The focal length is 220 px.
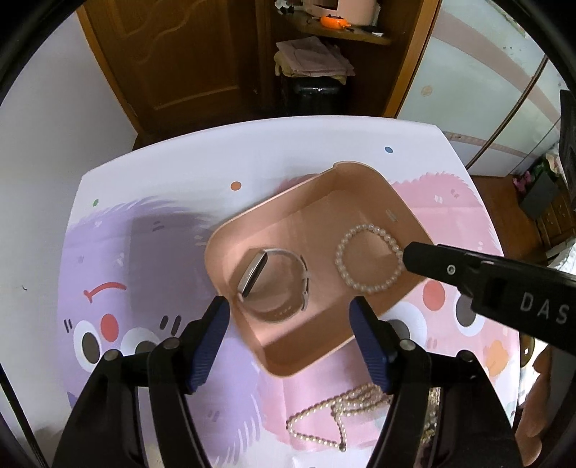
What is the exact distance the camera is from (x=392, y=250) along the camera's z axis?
0.701 feet

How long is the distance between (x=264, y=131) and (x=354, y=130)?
0.128 meters

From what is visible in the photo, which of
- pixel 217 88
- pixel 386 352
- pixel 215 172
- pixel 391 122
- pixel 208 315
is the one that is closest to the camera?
pixel 386 352

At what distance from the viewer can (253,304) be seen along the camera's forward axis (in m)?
0.194

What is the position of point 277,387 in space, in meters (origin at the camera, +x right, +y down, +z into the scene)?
(-0.008, 0.129, 0.169)

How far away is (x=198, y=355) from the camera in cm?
7.5

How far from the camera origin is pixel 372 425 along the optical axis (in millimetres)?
151

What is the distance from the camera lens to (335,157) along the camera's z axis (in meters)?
0.258

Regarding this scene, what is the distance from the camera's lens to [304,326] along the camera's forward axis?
0.616 ft

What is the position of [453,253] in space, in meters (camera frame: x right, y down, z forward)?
(0.086, 0.005, 0.091)

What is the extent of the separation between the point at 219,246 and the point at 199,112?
133.1cm

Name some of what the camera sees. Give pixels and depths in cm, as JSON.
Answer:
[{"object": "tray", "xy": [360, 180], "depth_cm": 21.2}]

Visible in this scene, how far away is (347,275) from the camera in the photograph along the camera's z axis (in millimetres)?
200

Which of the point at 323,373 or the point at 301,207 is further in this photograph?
the point at 301,207

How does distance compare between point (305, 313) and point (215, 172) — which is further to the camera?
point (215, 172)

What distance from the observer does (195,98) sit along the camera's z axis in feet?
3.353

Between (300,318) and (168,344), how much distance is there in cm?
13.4

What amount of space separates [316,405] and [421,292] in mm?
154
